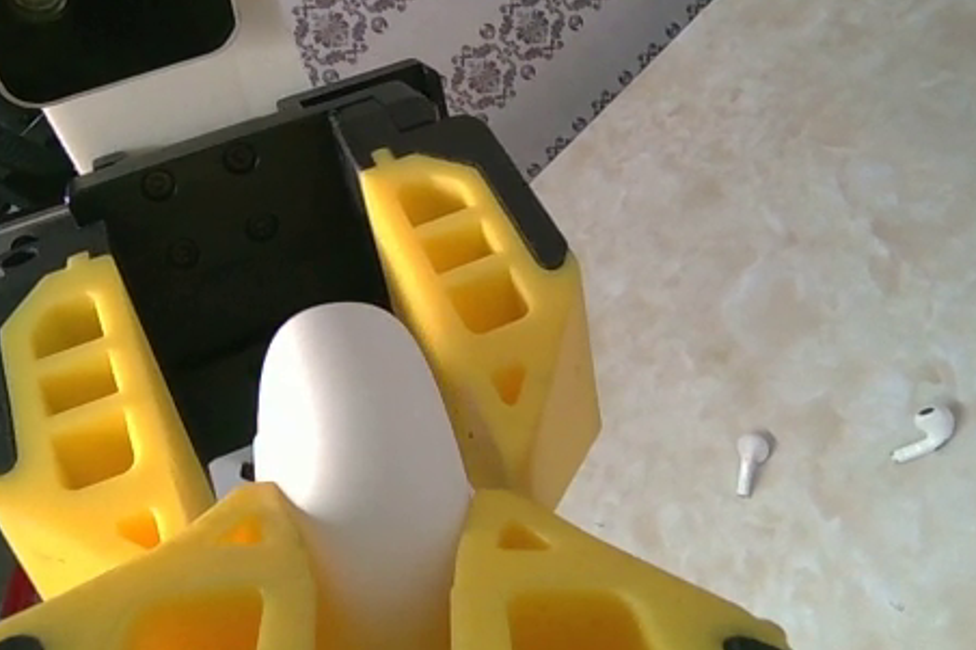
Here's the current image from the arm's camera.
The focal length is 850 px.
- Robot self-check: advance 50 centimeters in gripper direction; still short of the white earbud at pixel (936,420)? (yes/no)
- No.
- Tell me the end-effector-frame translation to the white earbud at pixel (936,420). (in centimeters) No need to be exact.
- Right by 25 centimeters, then down by 18 centimeters, then forward by 24 centimeters.
